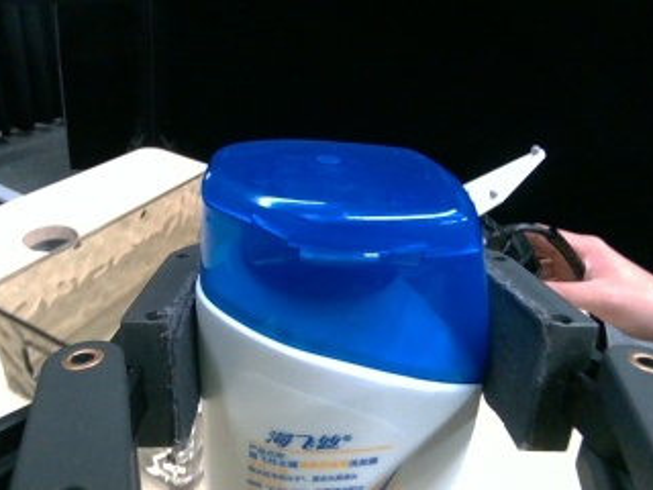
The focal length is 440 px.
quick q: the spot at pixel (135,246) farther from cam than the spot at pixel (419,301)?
yes
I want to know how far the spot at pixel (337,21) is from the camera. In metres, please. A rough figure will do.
1.10 m
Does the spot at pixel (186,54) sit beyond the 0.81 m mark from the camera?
yes
